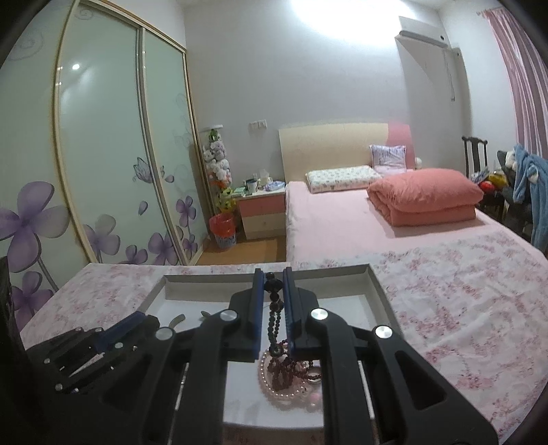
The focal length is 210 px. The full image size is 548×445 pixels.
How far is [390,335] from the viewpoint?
0.06m

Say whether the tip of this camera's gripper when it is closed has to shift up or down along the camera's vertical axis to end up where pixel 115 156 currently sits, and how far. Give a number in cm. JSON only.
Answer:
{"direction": "up", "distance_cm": 44.2}

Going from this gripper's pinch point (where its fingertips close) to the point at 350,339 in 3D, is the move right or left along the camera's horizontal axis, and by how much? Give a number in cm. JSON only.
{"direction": "right", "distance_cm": 2.6}

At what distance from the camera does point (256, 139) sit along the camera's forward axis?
205.2 centimetres

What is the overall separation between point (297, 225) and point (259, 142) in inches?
47.62

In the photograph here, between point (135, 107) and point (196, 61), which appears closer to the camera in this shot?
point (135, 107)

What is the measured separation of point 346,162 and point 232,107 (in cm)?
131.0

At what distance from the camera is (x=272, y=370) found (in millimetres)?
173

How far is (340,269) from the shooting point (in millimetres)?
279

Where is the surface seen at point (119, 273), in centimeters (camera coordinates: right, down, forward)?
(-36.6, 12.0, 39.5)

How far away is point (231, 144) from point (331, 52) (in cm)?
150.8

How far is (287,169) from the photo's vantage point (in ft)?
6.82

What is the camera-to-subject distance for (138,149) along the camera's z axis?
1181mm

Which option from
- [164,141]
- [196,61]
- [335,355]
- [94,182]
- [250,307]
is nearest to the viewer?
[335,355]

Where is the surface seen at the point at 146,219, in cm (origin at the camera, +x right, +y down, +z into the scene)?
(-87.4, -2.8, 126.4)

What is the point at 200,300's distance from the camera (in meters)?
0.30

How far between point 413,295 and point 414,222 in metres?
0.95

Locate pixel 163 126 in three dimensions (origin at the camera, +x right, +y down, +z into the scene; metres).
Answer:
(-0.908, -0.805, 1.449)

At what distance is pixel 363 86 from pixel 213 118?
164.3 cm

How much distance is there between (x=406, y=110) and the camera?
5.765 feet

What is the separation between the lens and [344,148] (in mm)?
1944

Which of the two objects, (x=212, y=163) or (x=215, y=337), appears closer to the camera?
(x=215, y=337)

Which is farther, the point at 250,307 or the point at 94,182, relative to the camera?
the point at 94,182

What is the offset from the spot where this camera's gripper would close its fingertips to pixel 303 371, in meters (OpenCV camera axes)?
(0.027, 0.099, 0.027)

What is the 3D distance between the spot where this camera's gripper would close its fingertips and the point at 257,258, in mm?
1678

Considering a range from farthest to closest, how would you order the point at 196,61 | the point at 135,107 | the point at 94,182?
the point at 196,61, the point at 135,107, the point at 94,182

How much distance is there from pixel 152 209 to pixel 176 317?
4.384 ft
